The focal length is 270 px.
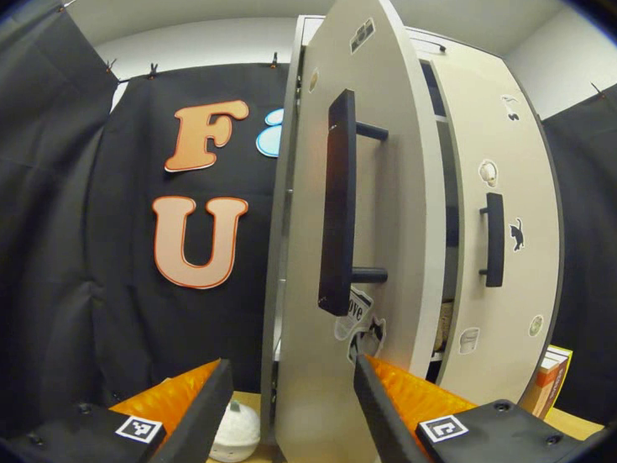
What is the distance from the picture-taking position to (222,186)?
856mm

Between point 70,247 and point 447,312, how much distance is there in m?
0.982

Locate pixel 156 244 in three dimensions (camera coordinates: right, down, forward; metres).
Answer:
(-0.516, 0.049, 0.809)

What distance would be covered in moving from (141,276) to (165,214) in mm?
267

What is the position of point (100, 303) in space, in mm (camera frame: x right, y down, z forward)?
(-682, 266, 658)

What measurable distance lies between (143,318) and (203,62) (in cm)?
126.7

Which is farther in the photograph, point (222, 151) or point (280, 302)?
point (222, 151)

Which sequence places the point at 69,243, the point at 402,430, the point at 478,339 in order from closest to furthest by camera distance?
the point at 402,430 → the point at 478,339 → the point at 69,243

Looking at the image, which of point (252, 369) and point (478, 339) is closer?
point (478, 339)

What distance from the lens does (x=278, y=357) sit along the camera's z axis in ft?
1.256

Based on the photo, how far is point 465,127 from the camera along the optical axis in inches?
14.32

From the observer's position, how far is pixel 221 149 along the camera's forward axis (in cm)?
86.9

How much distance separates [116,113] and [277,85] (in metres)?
0.684

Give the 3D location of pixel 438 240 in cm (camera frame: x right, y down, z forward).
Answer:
(6.6, 0.5, 12.6)

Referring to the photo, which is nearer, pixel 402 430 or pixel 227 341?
pixel 402 430

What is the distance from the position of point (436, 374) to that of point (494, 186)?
0.358 metres

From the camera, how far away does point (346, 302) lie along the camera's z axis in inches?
5.77

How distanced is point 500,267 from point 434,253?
270mm

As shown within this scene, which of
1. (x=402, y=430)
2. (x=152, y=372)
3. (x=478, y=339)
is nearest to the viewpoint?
(x=402, y=430)

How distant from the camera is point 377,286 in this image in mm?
165

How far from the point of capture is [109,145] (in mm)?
750

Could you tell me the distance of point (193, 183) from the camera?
33.33 inches

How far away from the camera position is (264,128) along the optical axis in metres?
0.902
